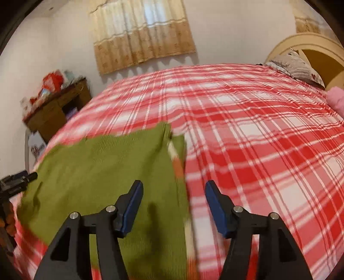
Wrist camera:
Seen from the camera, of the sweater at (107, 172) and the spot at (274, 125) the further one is the spot at (274, 125).
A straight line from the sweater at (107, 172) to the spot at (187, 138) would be 0.156 meters long.
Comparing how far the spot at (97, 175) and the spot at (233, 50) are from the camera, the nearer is the spot at (97, 175).
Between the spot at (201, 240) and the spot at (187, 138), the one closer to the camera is the spot at (201, 240).
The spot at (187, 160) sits 0.208 meters from the camera.
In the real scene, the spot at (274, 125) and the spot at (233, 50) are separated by 2.015 meters, point to point.
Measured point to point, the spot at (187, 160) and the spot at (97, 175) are 0.157 meters apart.
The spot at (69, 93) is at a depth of 1.316 meters.
